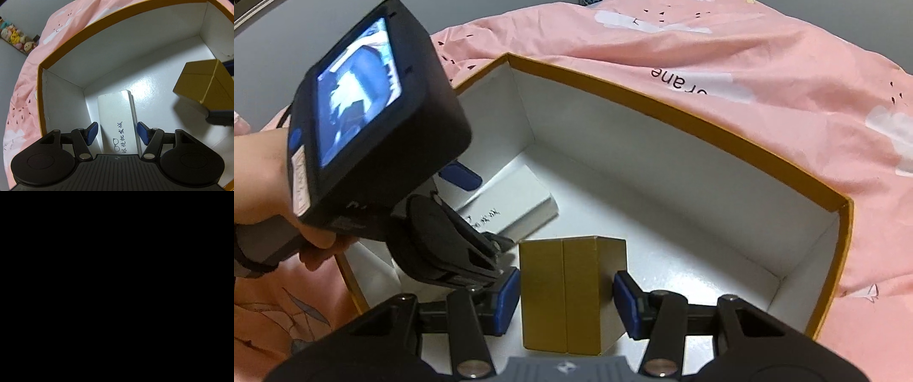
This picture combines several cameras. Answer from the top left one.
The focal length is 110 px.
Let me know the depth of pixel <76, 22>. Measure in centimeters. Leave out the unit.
27.9
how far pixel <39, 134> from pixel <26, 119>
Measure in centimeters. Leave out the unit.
11.7
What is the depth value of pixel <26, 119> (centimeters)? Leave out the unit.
24.9
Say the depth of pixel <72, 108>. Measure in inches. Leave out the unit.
6.0
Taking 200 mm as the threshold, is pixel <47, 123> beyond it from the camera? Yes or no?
no
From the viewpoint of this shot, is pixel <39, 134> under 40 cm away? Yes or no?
yes
